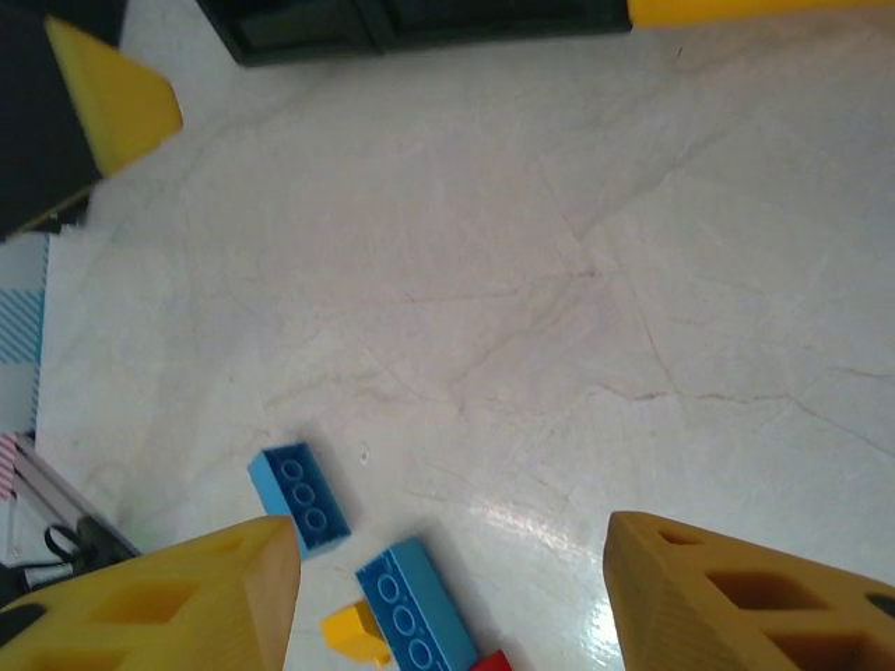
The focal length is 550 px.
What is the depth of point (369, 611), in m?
0.272
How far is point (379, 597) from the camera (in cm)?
26.9
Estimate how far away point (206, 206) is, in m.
0.406
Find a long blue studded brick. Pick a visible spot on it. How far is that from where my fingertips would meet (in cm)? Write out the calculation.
Where the fingertips would meet: pixel (449, 544), depth: about 9.3 cm
Long blue studded brick: pixel (414, 611), depth: about 25.6 cm
Forward = object depth - fingertip depth = 25.6 - 9.3 = 16.3 cm
Right of the fingertips: about -1.4 cm
Down from the fingertips: about 9.3 cm
Distance = sqrt(forward^2 + right^2 + down^2) = sqrt(16.3^2 + (-1.4)^2 + 9.3^2) = 18.8 cm
